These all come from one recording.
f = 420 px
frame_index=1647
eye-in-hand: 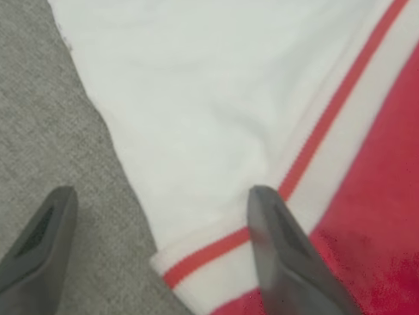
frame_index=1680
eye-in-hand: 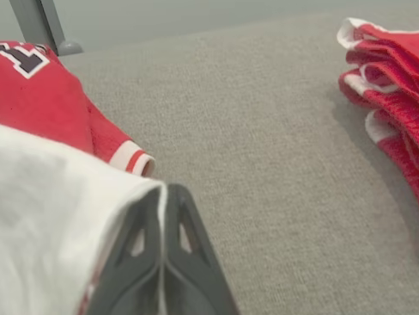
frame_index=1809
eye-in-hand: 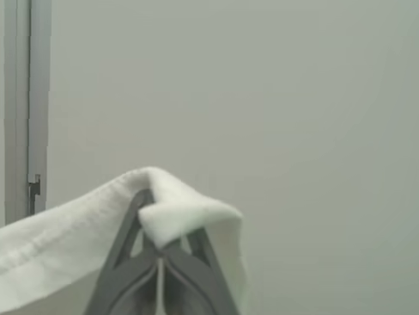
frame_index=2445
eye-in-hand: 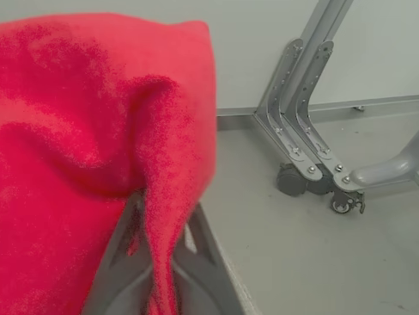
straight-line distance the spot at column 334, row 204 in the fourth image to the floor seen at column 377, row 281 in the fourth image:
0.153m
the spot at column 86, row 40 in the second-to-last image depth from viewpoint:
0.644m
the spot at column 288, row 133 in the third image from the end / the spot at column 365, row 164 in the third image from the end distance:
0.045m
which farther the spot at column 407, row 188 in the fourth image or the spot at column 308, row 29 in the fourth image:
the spot at column 407, row 188 in the fourth image
